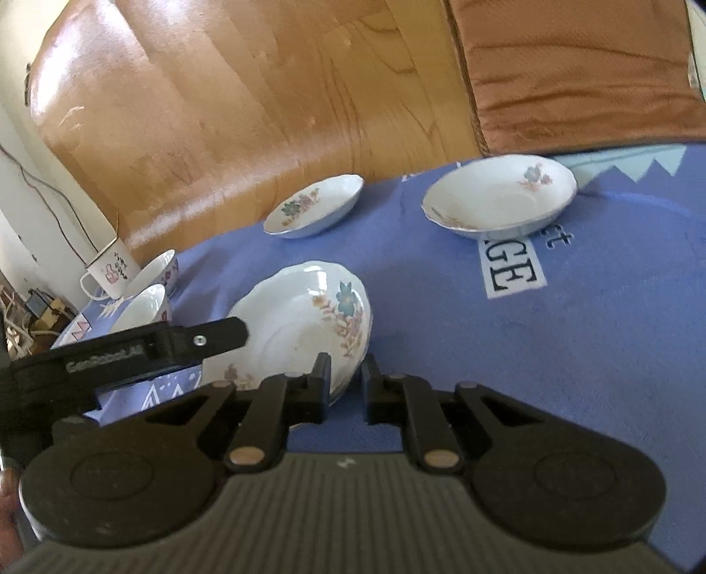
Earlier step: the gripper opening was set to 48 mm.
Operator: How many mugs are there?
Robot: There is one mug.
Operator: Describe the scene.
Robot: A black gripper reaches over a table covered with a blue cloth, where white floral dishes are laid out. A white mug and smaller bowls stand at the left. Behind the table are a shiny wooden panel and a brown padded cover.
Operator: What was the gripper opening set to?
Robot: 48 mm
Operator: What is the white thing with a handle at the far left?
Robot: It is a white mug with dark writing and a pink design on it.
Operator: What's the distance to the white enamel mug at 108,272 from the camera position? A rough figure will do.
Robot: Approximately 47 cm.
